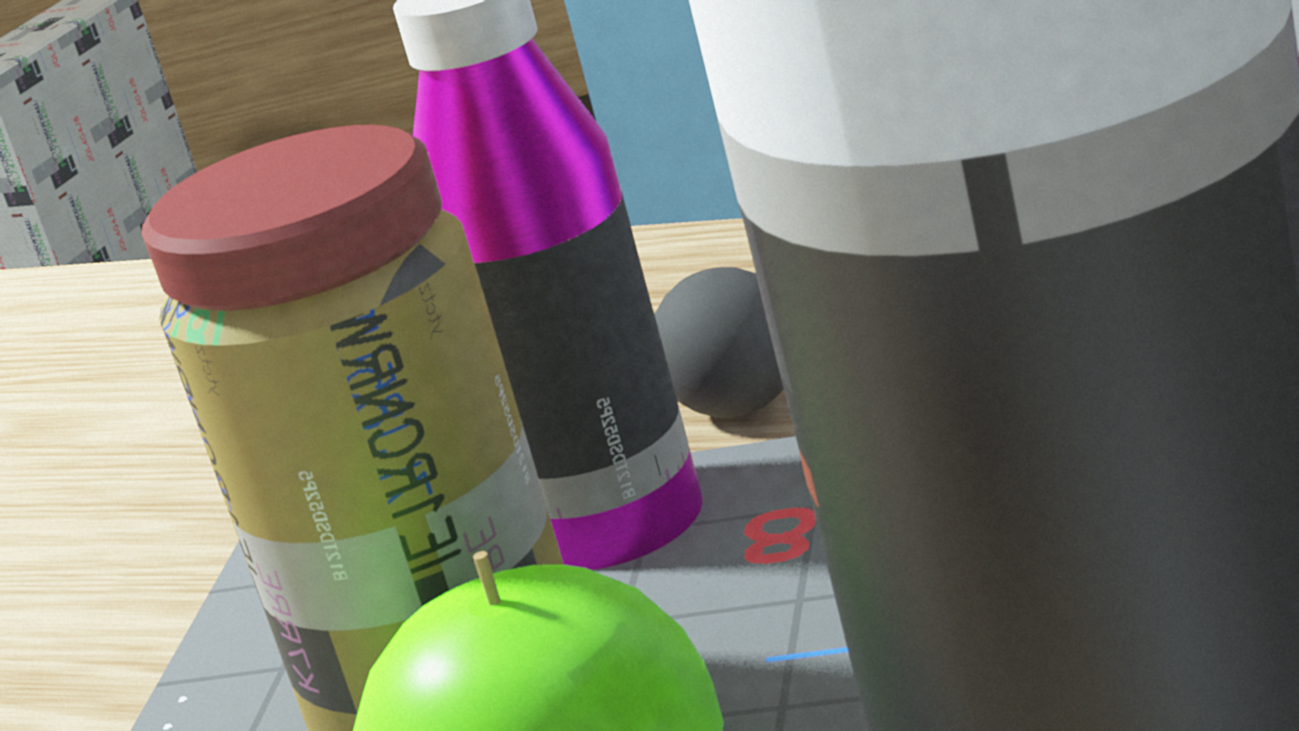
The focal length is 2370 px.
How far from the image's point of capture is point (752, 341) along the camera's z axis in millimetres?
607

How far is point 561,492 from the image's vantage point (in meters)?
0.562

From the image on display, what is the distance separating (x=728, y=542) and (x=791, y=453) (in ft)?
0.139

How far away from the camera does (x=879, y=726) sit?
1.307ft

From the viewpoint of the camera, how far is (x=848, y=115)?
33.0cm

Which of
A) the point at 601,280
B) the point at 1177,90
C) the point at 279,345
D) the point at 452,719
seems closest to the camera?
the point at 1177,90

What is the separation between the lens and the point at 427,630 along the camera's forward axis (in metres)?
0.436

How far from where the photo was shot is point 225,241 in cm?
44.3

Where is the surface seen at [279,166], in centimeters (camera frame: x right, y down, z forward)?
(-7.4, -4.0, 47.4)

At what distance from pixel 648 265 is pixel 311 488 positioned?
0.959 ft

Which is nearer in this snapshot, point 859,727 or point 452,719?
point 452,719

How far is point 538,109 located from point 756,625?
125 mm

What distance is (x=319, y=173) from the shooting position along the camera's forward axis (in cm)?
46.4

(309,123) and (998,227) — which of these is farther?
(309,123)

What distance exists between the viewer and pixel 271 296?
445 mm

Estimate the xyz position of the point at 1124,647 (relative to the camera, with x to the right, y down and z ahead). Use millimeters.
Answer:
(72, 43, 358)

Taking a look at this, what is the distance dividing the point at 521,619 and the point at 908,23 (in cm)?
15.4
